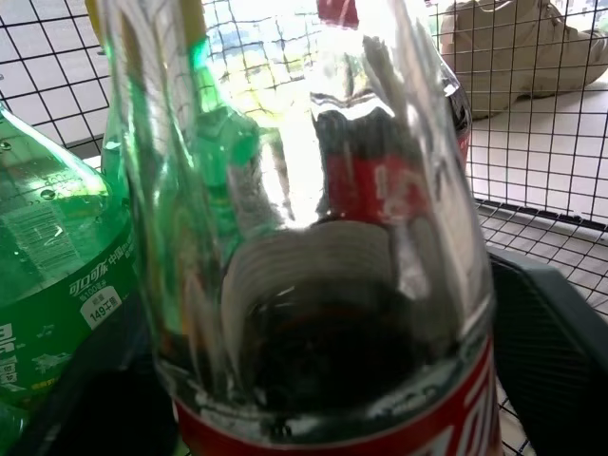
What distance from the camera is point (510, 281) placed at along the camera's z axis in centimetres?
7.2

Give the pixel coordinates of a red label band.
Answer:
(418, 428)
